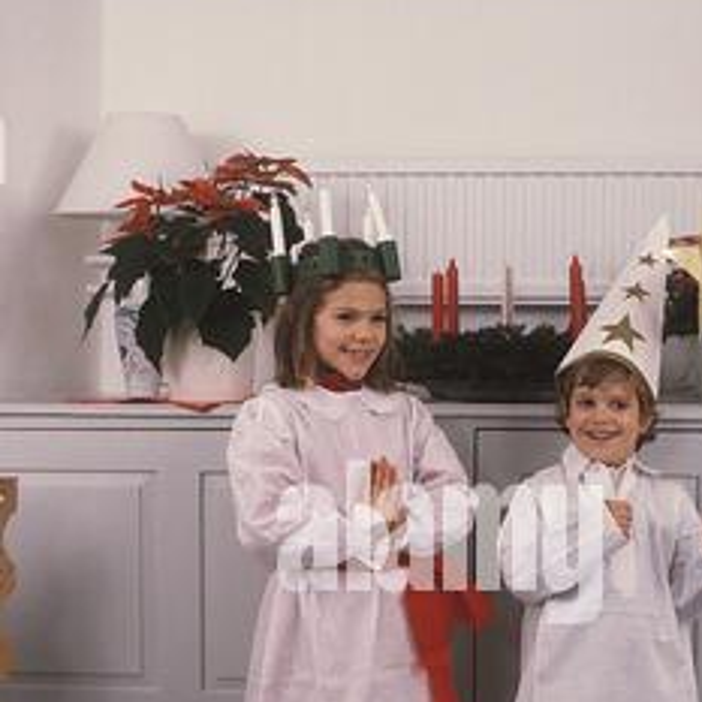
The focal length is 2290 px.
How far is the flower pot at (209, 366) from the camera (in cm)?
372.7
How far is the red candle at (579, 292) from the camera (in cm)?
366.6
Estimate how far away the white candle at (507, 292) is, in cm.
376.2
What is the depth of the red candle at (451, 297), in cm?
378.3
